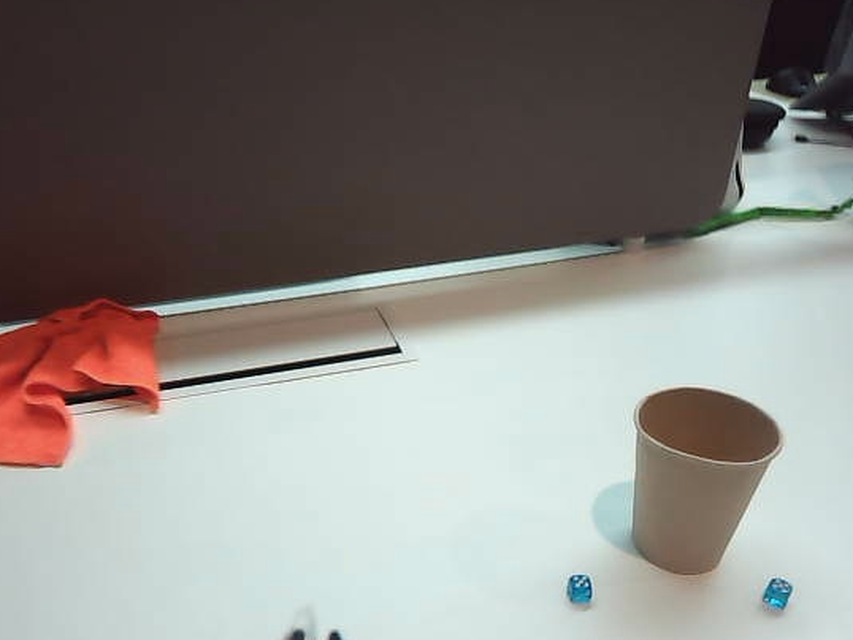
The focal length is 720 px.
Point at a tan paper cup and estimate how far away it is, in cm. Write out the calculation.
Pixel: (709, 442)
Edge pixels: (705, 571), (708, 390)
Apparent size = √((708 − 705)² + (571 − 390)²) = 181 px
Real size ≈ 10.6 cm
Depth = focal length × real size / apparent size = 720 × 10.6 / 181 = 42.2 cm
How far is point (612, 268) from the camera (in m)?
0.788
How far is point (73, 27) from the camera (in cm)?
55.0
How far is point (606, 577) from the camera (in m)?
0.429
